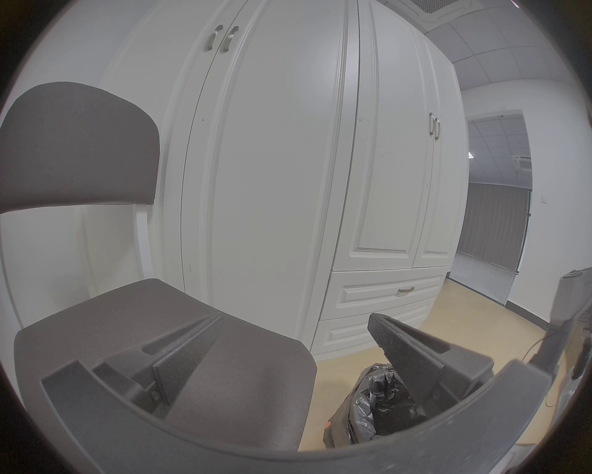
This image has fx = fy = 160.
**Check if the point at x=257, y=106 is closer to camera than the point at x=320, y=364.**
Yes.

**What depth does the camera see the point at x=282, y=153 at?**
34.1 centimetres.

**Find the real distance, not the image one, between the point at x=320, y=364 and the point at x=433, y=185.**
87.5 centimetres.

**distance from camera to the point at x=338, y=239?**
43.4 centimetres.

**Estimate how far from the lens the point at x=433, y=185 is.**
50.0 centimetres.

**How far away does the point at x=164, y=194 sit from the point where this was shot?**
29.2 centimetres.

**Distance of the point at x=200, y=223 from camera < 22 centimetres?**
No.

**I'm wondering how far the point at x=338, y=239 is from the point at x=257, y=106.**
39.4 centimetres.

